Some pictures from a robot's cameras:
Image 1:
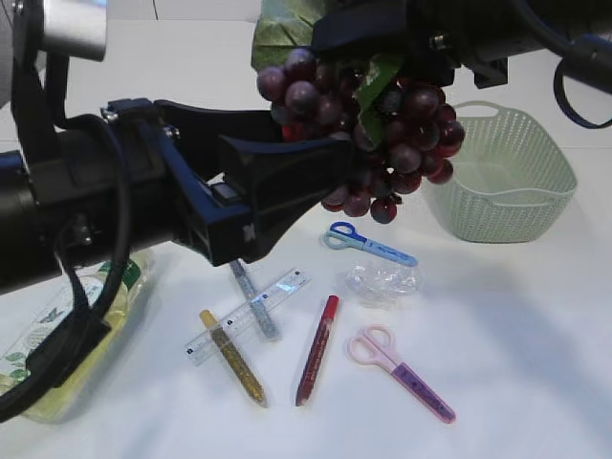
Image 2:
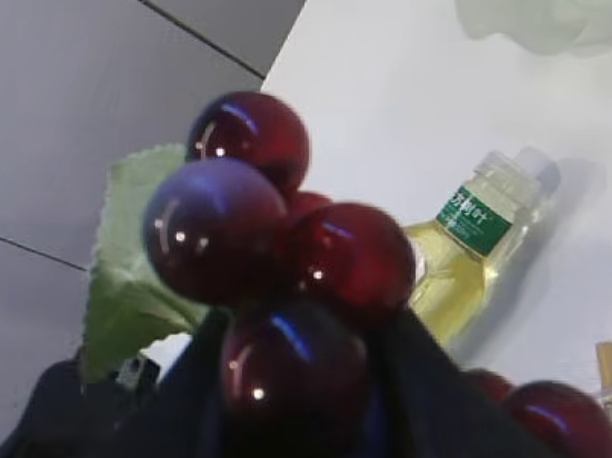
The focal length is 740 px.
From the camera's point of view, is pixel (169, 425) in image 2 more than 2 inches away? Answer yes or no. Yes
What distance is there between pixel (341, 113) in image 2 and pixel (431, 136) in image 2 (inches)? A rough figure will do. 5 inches
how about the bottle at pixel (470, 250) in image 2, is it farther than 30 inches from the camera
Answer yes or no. No
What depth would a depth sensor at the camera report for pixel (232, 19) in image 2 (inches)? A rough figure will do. 47 inches
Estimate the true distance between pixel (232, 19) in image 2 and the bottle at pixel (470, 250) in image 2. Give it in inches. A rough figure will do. 33 inches
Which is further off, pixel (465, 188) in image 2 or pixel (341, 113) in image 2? Pixel (341, 113) in image 2
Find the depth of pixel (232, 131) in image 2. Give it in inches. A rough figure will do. 5 inches
